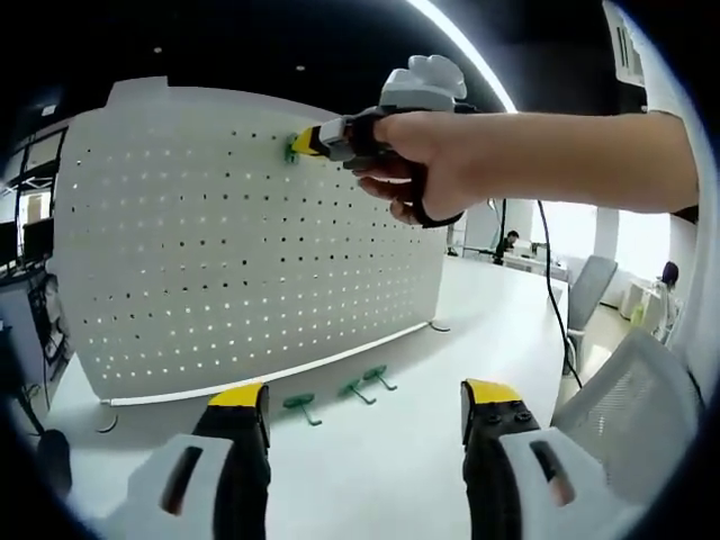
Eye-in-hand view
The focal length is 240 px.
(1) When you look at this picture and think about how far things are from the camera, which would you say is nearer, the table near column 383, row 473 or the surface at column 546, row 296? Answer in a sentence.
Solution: Comparing the table near column 383, row 473 with the surface at column 546, row 296, the nearer to the camera is the table near column 383, row 473.
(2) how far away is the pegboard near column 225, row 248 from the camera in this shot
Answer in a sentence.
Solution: The range from the camera to the pegboard near column 225, row 248 is 24.1 cm.
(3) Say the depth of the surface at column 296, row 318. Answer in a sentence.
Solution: Looking through the camera, the surface at column 296, row 318 is about 32.7 cm away.
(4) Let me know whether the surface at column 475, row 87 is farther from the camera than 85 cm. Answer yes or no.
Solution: yes
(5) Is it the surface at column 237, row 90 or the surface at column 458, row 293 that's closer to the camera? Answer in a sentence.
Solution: Of the surface at column 237, row 90 and the surface at column 458, row 293, the lower depth value goes to the surface at column 458, row 293.
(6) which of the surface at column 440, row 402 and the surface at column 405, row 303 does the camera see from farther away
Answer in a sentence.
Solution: Of the surface at column 440, row 402 and the surface at column 405, row 303, the more remote from the camera is the surface at column 405, row 303.
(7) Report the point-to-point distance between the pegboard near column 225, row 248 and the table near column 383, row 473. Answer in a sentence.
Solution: In the real scene, the pegboard near column 225, row 248 and the table near column 383, row 473 are separated by 30.1 cm, point to point.
